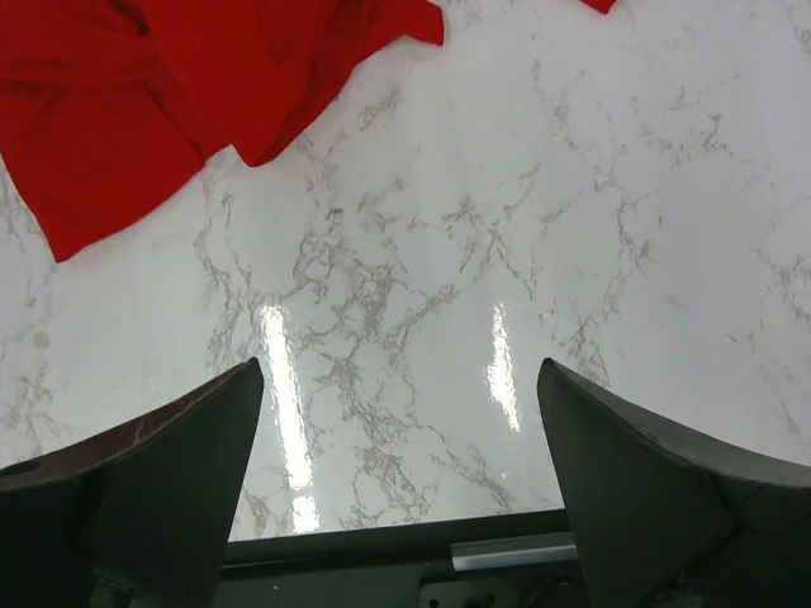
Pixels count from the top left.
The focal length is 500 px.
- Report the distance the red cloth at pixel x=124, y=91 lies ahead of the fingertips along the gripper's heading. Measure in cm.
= 27.1
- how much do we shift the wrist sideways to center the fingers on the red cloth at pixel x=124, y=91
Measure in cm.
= left: 19.9
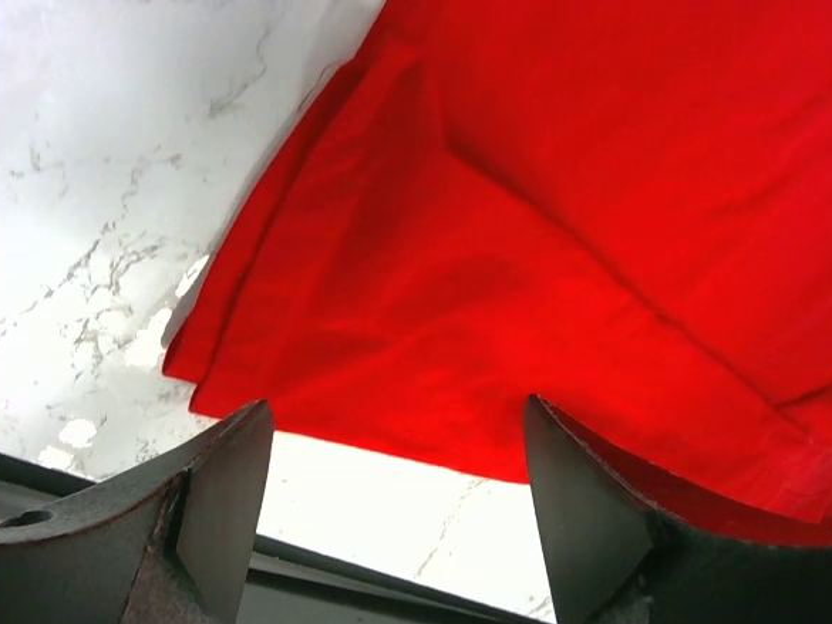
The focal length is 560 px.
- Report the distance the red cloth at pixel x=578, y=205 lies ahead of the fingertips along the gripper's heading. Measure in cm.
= 10.4
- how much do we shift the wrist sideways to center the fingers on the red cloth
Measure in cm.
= right: 7.3
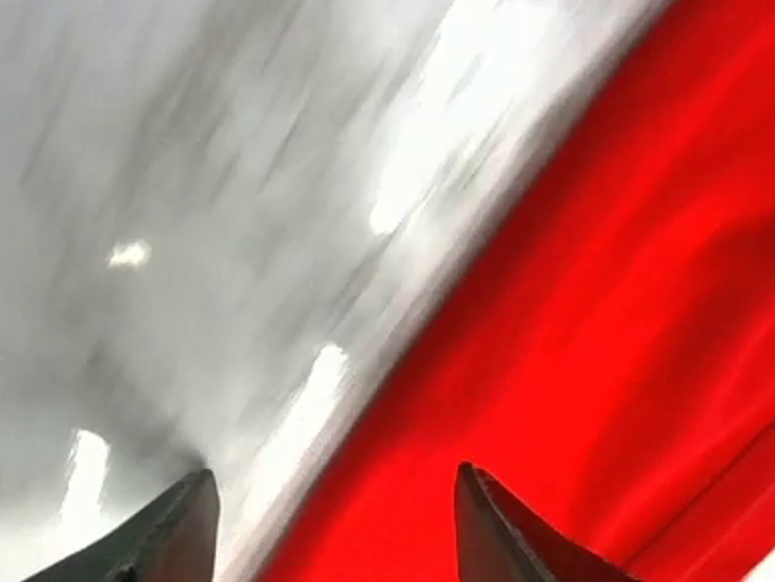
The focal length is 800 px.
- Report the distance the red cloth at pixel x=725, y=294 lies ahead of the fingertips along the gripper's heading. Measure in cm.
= 4.1
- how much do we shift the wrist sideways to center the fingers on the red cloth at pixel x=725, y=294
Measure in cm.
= right: 8.3
